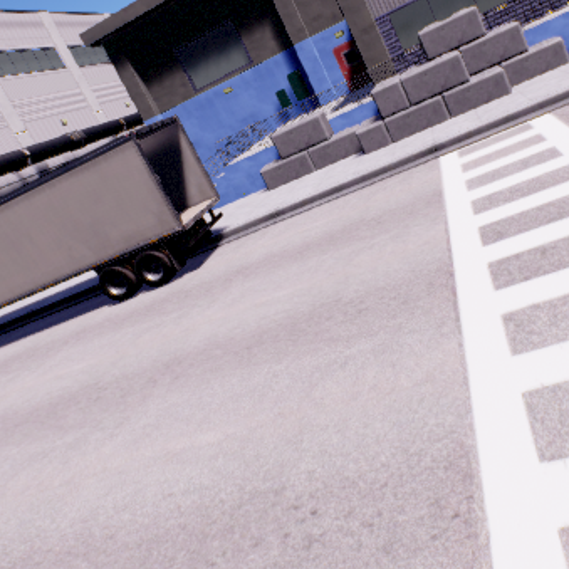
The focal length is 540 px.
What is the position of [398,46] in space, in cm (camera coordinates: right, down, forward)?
(428, -894, 1875)

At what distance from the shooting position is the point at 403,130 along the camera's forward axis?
653 inches

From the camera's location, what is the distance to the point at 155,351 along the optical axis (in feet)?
35.2

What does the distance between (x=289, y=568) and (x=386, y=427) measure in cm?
152

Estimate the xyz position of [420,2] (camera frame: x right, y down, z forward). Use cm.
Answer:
(497, -1030, 1800)

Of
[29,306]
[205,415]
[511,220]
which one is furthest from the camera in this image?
[29,306]

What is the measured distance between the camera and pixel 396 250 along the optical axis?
9.31 m

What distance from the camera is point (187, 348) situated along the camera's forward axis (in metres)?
10.1

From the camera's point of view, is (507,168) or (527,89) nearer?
(507,168)

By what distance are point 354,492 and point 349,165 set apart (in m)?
13.4

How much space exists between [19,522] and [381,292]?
5.53m

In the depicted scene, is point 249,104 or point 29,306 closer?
point 29,306

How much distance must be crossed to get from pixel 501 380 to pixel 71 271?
13277 millimetres

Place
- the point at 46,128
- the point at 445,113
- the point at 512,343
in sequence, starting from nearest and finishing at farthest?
the point at 512,343 < the point at 445,113 < the point at 46,128

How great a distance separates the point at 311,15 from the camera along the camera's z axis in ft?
85.9

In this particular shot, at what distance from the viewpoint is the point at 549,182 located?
28.6 ft

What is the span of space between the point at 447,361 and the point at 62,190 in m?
12.1

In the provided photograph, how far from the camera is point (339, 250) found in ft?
35.3

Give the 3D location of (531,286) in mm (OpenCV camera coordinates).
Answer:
(2959, -1, 6297)

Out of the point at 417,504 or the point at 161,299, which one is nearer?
the point at 417,504

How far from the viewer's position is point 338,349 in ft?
23.9

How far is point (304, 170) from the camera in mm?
19059

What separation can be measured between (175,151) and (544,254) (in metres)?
12.1
